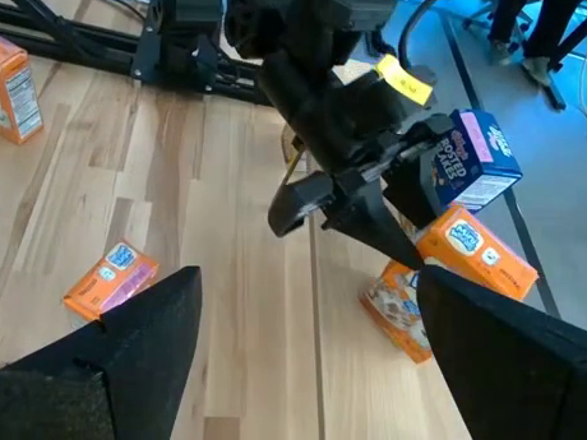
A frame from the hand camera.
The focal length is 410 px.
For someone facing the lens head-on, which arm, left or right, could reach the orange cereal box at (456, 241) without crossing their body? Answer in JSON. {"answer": "left"}
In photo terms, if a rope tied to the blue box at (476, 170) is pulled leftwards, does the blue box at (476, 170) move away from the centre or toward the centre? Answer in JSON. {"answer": "toward the centre"}
